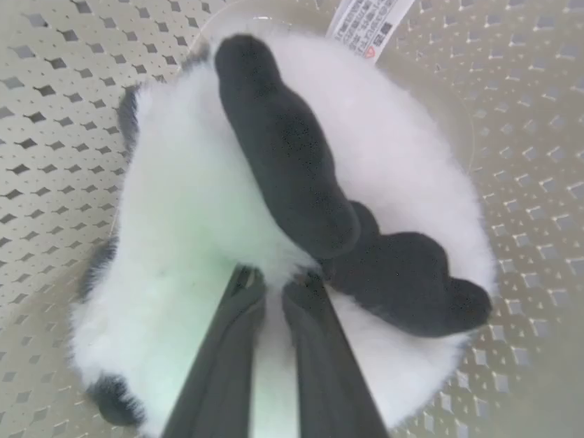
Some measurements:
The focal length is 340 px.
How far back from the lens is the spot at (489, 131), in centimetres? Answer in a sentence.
The distance from the camera to the spot at (489, 131) is 17.5 cm.
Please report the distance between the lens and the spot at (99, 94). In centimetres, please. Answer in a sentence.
The distance from the camera to the spot at (99, 94) is 17.1 cm.
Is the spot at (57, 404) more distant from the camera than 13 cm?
Yes.
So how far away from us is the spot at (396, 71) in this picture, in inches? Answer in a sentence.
From where the picture was taken, the spot at (396, 71) is about 7.8 in away.
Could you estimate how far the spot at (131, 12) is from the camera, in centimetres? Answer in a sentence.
The spot at (131, 12) appears at a camera distance of 15.7 cm.
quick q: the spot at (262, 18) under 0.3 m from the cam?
Yes.
